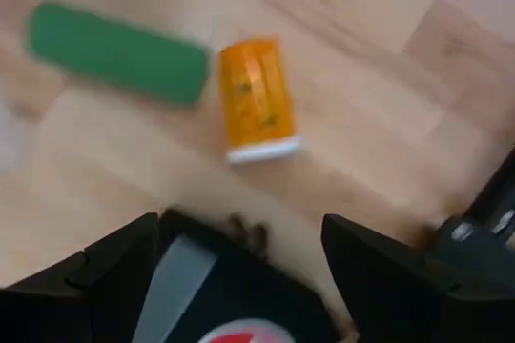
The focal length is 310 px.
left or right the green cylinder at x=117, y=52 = left
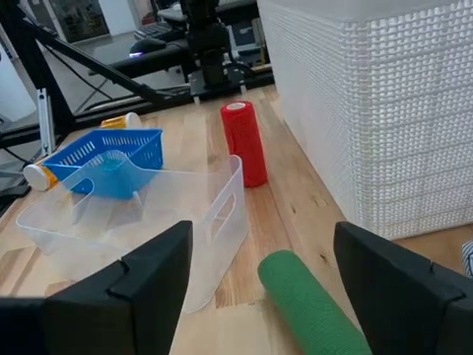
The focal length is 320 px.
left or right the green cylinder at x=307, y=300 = right
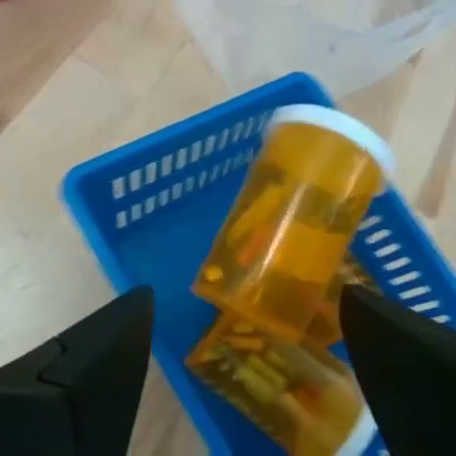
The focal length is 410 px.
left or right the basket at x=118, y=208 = left
